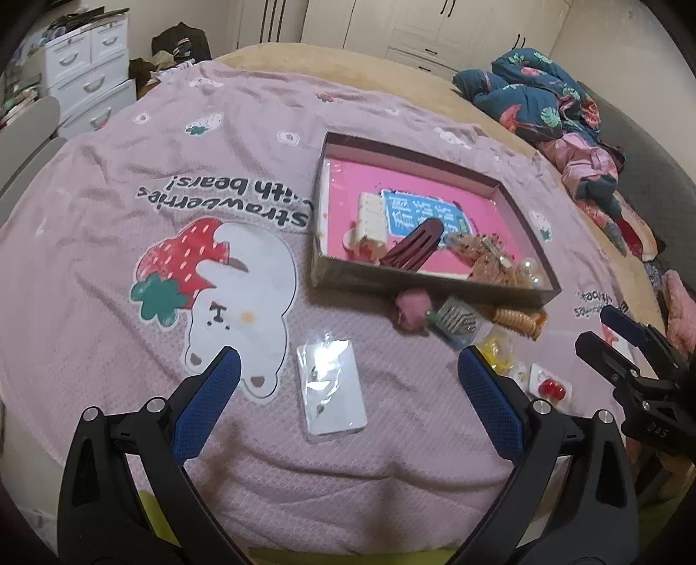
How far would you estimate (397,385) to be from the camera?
191mm

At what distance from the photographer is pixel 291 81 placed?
502mm

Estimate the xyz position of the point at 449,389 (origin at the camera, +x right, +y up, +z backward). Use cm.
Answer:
(8.4, -9.3, -19.8)

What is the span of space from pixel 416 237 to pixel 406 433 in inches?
7.48

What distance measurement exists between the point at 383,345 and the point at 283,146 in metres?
0.28

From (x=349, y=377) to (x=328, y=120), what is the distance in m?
0.40

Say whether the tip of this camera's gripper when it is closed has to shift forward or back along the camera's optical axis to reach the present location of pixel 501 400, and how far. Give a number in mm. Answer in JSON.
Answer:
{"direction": "back", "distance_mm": 58}

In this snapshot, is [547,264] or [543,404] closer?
[543,404]

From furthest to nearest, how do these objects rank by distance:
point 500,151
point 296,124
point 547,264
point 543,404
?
point 500,151, point 296,124, point 547,264, point 543,404

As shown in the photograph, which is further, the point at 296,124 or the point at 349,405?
the point at 296,124

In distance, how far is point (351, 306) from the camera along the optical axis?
0.23 meters

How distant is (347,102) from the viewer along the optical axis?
1.579ft

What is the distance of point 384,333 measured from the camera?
217mm

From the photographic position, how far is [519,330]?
25.6cm

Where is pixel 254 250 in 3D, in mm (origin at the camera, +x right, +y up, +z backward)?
(-85, 25, -234)

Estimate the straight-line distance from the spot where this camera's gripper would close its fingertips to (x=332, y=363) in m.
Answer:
0.06

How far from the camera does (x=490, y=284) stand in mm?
225

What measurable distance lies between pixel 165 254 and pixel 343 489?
9.48 inches

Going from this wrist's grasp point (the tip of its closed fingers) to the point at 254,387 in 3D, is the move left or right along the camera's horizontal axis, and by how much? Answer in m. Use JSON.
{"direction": "left", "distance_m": 0.063}

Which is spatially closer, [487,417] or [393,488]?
[487,417]

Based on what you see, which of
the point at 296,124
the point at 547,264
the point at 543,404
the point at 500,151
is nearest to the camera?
the point at 543,404

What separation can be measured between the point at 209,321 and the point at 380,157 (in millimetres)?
310

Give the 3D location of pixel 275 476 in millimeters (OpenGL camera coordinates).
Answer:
(-47, -128, -133)

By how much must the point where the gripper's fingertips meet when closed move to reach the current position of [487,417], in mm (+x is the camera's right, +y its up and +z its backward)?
(51, -16, 53)

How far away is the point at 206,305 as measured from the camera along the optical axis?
0.19m

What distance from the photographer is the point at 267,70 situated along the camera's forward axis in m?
0.61

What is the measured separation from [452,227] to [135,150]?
457 millimetres
